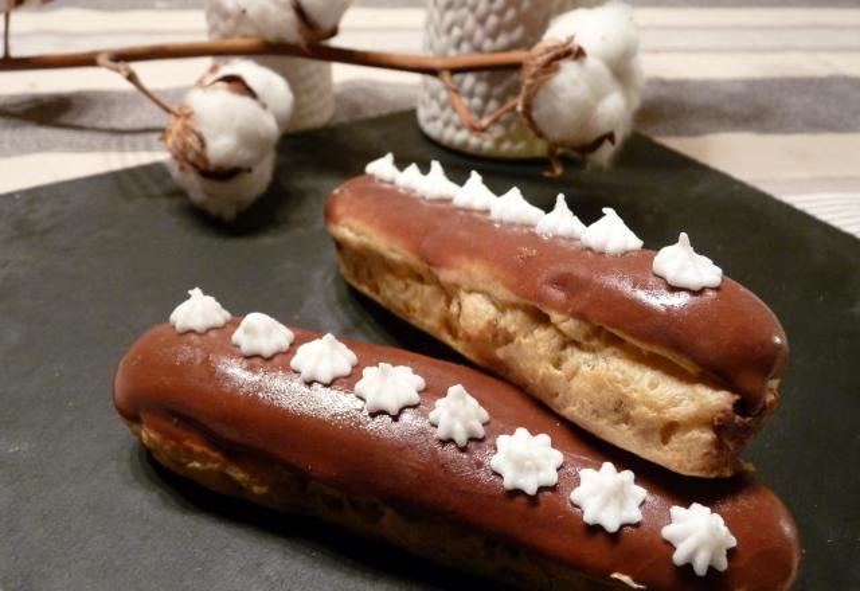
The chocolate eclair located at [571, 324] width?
approx. 40 millimeters
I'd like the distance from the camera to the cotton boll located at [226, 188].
approx. 466 millimeters
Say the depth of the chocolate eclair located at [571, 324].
approx. 349 millimeters
